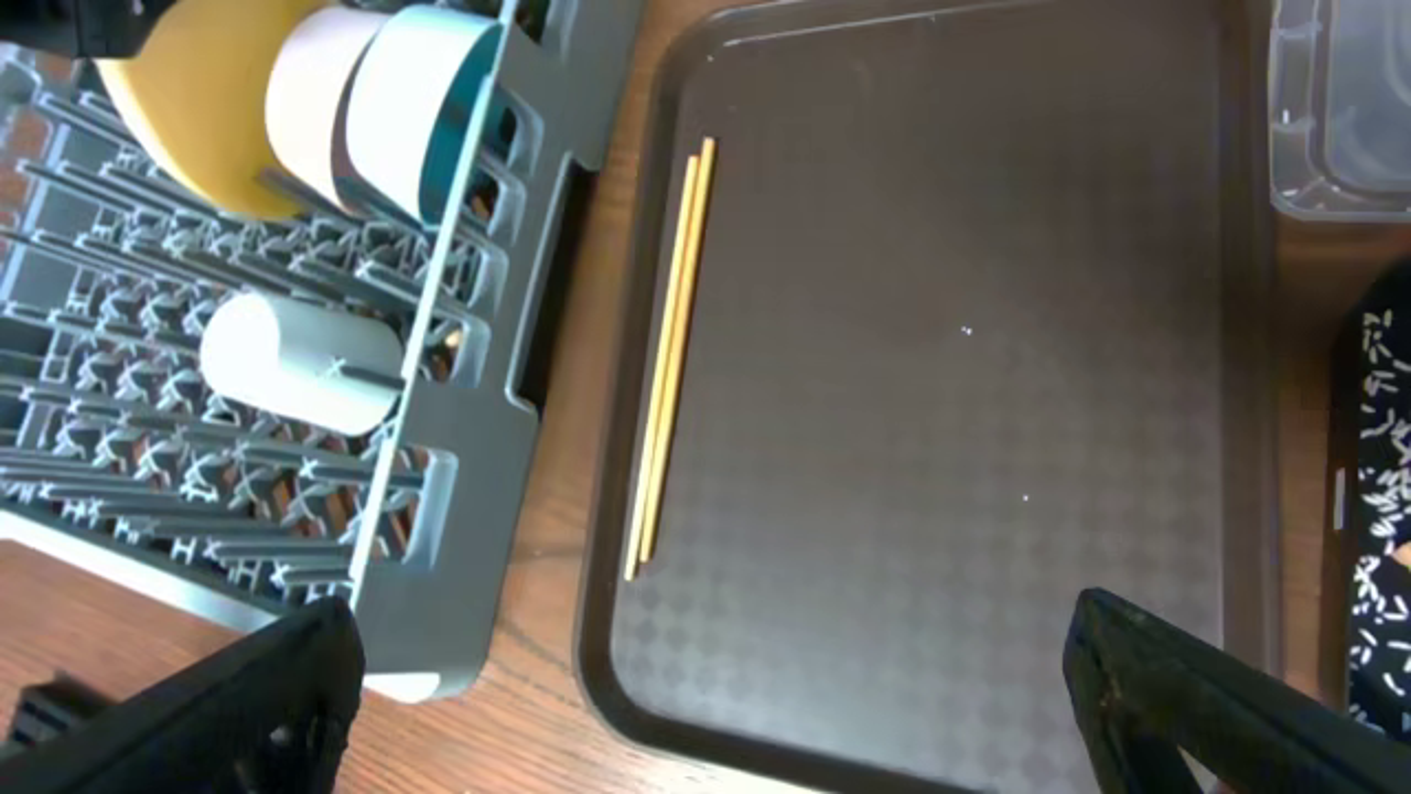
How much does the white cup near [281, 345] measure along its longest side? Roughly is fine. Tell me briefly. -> It comes to about 4 inches.
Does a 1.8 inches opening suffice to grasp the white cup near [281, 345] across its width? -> No
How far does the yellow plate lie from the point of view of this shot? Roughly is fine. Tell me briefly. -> Looks like 14 inches.
